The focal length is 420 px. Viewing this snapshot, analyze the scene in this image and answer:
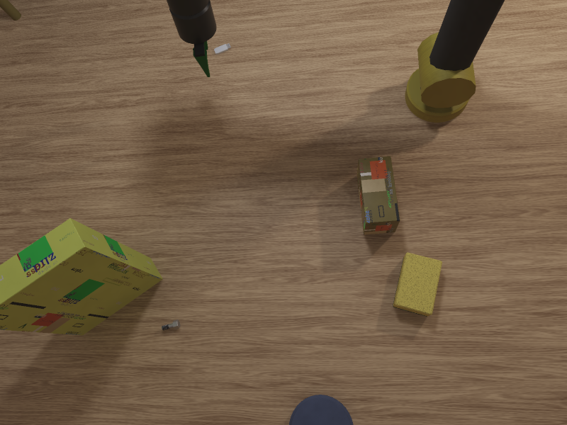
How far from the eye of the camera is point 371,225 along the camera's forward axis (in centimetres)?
79.2

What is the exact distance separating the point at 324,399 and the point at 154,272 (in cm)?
41.4

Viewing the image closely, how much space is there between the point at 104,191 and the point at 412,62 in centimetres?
77.7

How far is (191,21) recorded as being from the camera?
0.707 meters

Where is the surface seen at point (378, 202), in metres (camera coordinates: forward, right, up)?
(0.786, 0.180, 0.018)

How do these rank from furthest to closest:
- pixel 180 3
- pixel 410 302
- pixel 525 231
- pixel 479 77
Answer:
pixel 479 77, pixel 525 231, pixel 410 302, pixel 180 3

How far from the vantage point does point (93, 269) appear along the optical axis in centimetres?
67.6

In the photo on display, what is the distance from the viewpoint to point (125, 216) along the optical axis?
3.077ft

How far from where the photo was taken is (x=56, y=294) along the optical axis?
669 millimetres

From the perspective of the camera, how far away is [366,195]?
0.793 metres

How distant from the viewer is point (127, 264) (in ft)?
2.407

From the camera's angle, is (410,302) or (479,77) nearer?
(410,302)

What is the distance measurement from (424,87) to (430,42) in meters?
0.091

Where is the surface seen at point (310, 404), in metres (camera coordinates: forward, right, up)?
(0.748, 0.049, -0.346)

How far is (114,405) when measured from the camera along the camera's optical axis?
2.656 ft

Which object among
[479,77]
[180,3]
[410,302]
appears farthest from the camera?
[479,77]

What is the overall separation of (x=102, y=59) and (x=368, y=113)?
70.9 cm

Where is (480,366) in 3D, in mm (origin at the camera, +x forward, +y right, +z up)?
(748, 354, -277)

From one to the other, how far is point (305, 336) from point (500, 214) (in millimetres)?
455

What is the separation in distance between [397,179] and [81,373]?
76.2 centimetres

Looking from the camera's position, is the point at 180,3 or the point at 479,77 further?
the point at 479,77

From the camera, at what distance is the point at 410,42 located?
3.234ft

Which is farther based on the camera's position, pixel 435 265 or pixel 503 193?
pixel 503 193
